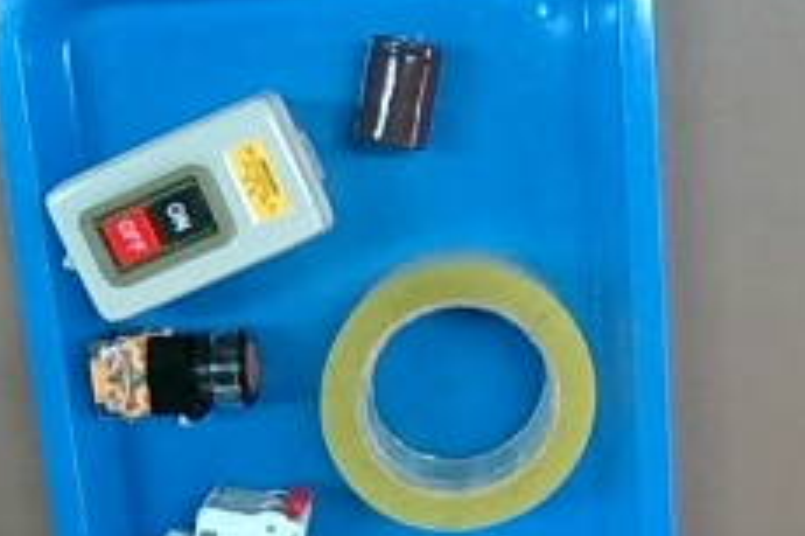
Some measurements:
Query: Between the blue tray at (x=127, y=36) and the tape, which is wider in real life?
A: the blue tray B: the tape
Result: A
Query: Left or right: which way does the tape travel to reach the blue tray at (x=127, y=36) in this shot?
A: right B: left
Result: B
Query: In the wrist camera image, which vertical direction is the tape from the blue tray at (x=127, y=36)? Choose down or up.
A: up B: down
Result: B
